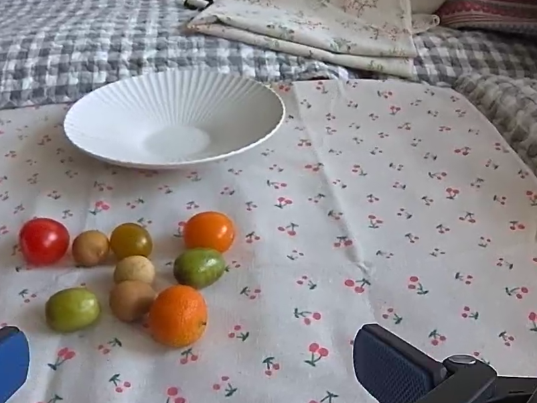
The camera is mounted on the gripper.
Prompt: Suppose the arm on whichever side of the frame is closer handles the cherry-print cloth at [386, 204]. Is that the left-side arm?
Response: no

Prompt: Facing the same way as the lens, would the white ribbed bowl at [171, 119] be off to your right or left?
Response: left

